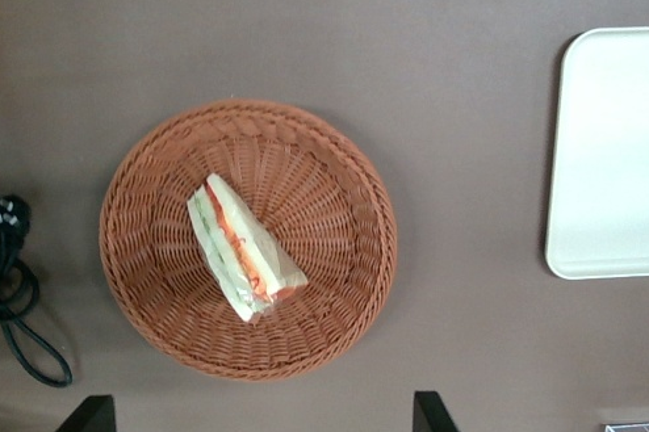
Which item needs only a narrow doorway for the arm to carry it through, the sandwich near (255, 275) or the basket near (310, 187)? The sandwich
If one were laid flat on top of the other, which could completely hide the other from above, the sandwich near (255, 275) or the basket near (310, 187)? The basket
